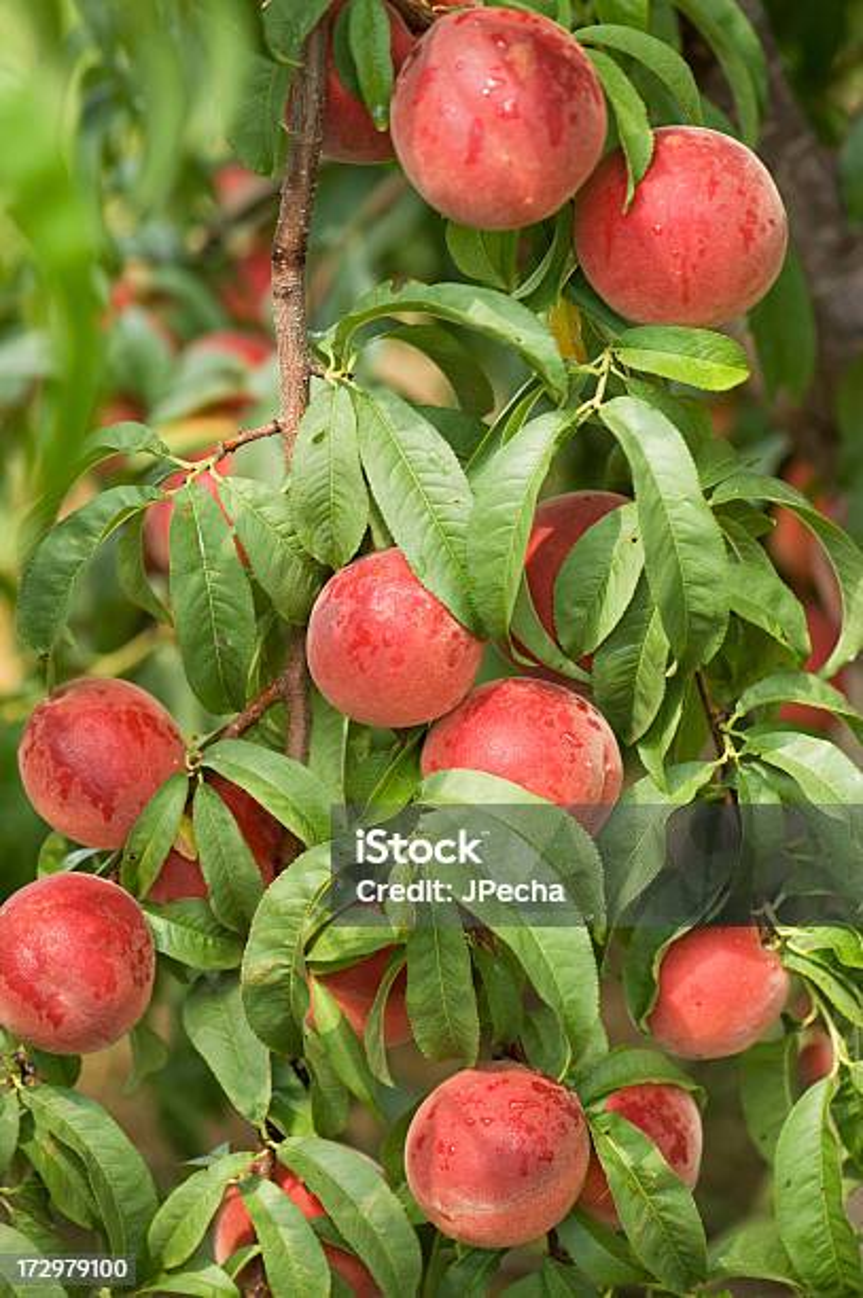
I'd like to know the width of the serrated leaf at pixel (329,480). -> Best guess: 25 millimetres.
Does the ripe peach at pixel (683,232) measure less than 40 millimetres from side to side? Answer yes or no. -> no
Between the ripe peach at pixel (683,232) and the serrated leaf at pixel (329,480), what's the distance? -> That's roughly 150 millimetres.
Quick one: depth of the green leaf at pixel (675,531)? -> It's 974 millimetres away.
Where along the depth axis is the ripe peach at pixel (683,232), counting from the camera? -> I'd estimate 1006 millimetres.
Say the depth of the serrated leaf at pixel (329,480). -> The camera is 1004 millimetres from the serrated leaf at pixel (329,480).
